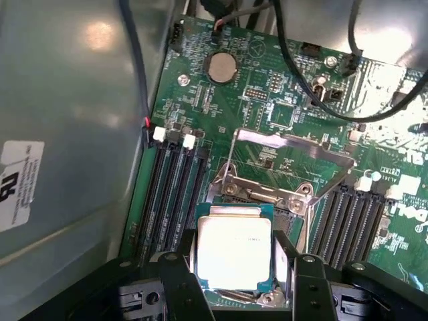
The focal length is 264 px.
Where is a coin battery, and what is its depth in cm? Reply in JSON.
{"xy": [221, 67], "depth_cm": 17.9}
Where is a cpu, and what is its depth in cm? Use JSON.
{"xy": [234, 249], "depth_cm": 14.0}
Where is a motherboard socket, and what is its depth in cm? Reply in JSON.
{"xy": [267, 195], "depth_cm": 18.2}
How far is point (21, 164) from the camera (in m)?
0.085
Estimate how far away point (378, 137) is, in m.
0.179
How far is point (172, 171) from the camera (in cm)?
18.8
